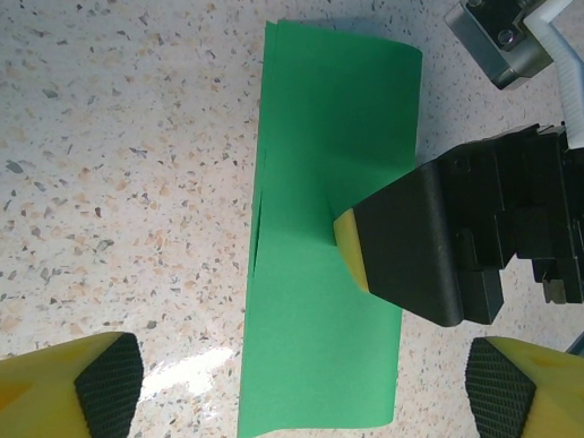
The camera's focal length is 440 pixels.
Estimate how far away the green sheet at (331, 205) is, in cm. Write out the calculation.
Actual size: about 20.0 cm
Edges: (314, 427), (345, 33)
Size in pixels = sqrt((345 - 314)^2 + (427 - 33)^2) = 395 px
Depth = focal length * actual size / size in pixels = 440 * 20.0 / 395 = 22.3 cm
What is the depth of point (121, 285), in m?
0.161
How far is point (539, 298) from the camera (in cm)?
41.0
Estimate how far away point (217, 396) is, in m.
0.189
